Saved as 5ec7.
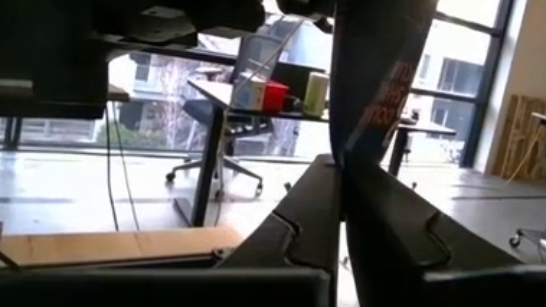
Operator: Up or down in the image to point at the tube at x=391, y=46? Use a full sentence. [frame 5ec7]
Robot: For pointing at the tube at x=391, y=46, the required shift in the wrist image is up.
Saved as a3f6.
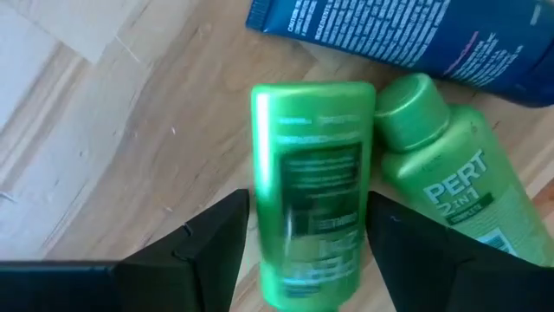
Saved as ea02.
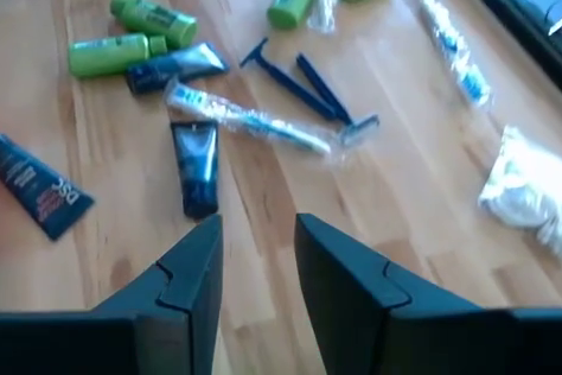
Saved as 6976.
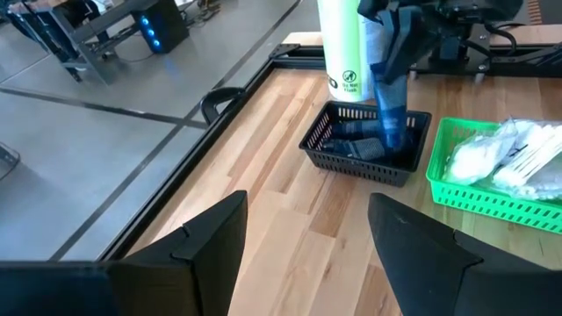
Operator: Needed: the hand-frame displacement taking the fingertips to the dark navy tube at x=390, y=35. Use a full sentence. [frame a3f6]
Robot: Relative to the gripper's fingertips, the dark navy tube at x=390, y=35 is positioned 0.020 meters right, 0.061 meters up and 0.014 meters back.
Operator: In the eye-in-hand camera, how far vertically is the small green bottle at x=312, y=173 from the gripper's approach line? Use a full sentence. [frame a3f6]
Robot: To bring the jaws onto the small green bottle at x=312, y=173 vertically in the wrist view, the gripper should travel 0.026 meters up.
